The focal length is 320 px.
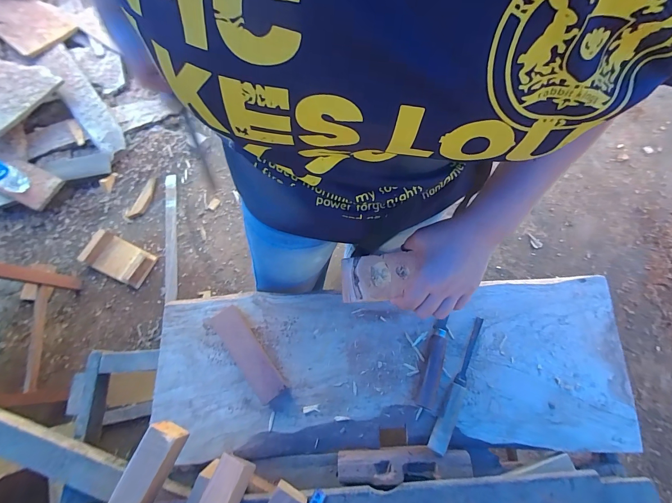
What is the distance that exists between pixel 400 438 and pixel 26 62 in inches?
93.69

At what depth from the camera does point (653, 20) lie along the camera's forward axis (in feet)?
0.413

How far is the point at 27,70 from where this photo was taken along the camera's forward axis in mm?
1589

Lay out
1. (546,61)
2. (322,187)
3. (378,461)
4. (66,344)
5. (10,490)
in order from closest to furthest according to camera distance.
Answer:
(546,61), (322,187), (378,461), (10,490), (66,344)

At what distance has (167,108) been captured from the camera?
164.6 cm

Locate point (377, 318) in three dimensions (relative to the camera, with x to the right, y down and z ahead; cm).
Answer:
(8.0, 12.9, 62.1)

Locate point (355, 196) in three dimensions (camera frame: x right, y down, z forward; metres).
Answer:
(0.018, -0.050, 0.294)

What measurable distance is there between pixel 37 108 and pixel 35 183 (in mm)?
434

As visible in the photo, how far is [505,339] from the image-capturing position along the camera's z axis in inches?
23.82

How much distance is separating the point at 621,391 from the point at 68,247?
1.919 m

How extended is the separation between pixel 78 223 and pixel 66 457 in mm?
1245

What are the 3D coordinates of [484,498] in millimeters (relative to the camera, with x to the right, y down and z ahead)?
(221, 369, 483)

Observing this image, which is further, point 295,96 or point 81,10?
point 81,10

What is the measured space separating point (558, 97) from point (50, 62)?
2.341 metres

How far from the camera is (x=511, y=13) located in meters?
0.128

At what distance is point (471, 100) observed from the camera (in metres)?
0.154

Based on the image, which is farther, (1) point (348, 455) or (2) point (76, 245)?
(2) point (76, 245)

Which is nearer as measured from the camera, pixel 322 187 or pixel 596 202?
pixel 322 187

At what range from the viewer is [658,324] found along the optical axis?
1.290 meters

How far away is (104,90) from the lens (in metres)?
1.668

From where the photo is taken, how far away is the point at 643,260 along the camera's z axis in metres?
1.385

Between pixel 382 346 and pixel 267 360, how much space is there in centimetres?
21.4

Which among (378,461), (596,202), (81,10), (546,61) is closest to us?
(546,61)
